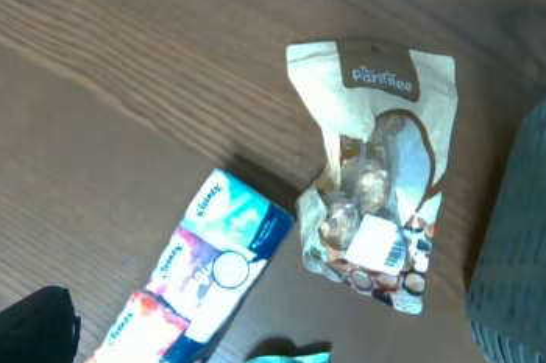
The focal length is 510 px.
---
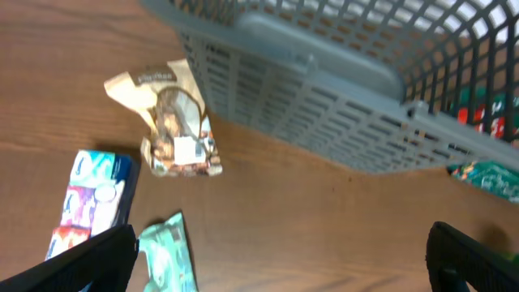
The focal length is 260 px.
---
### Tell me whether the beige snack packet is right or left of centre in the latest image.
left

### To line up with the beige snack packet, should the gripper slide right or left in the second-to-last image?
right

